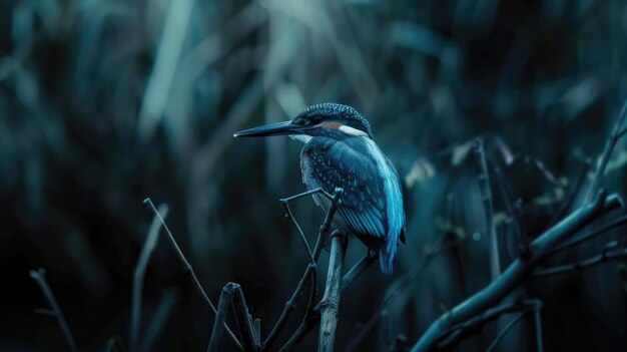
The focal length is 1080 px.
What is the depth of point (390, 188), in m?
0.600
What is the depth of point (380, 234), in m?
0.582
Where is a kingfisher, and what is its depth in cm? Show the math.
Pixel: (348, 171)
Opposite edges: (301, 111), (398, 244)
Span in pixels = √((398 - 301)² + (244 - 111)²) = 165 px
Physical span ≈ 9.3 cm
Depth = focal length · physical span / span in pixels = 1080 · 9.3 / 165 = 60.9 cm
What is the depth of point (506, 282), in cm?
60.5
